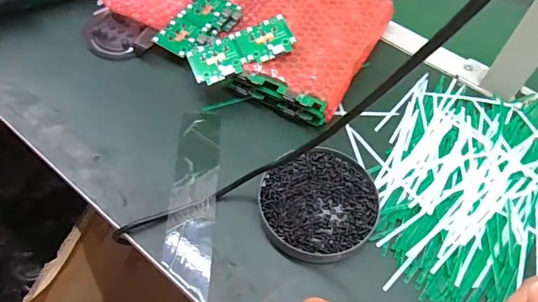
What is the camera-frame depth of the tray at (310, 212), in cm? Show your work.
Opposite edges: (258, 205), (379, 205)
Actual span parallel to the image plane ≈ 11.7 cm
Apparent span = 379 - 258 = 121 px
Focal length ≈ 420 px
Depth = focal length · actual span / apparent span = 420 · 11.7 / 121 = 40.6 cm
